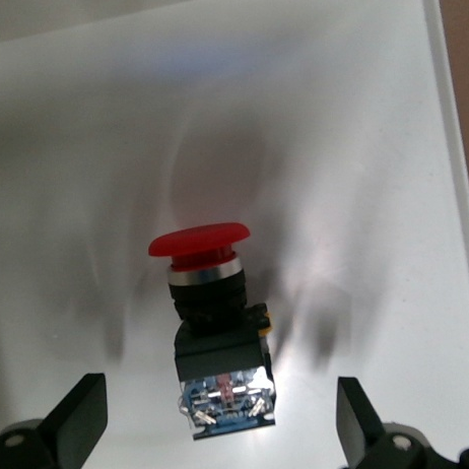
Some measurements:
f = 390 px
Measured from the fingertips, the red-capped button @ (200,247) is 63 mm away.
